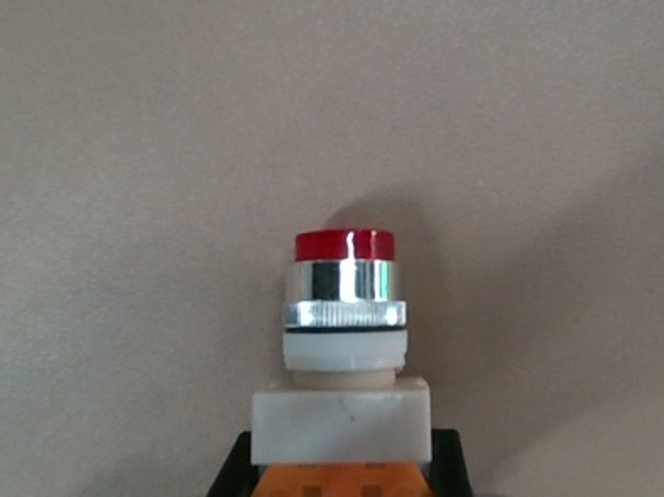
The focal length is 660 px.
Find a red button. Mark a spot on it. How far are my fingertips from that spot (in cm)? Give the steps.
Where the fingertips would meet: pixel (349, 467), depth ≈ 16.4 cm
Red button: pixel (320, 245), depth ≈ 14.0 cm
Ahead = object depth - fingertip depth = 14.0 - 16.4 = -2.4 cm
Right of the fingertips ≈ -0.5 cm
Down from the fingertips ≈ -5.7 cm
Distance = sqrt(ahead^2 + right^2 + down^2) = sqrt((-2.4)^2 + (-0.5)^2 + (-5.7)^2) = 6.2 cm
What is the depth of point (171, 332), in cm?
16.5
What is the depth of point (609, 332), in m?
0.164
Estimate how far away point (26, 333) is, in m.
0.166
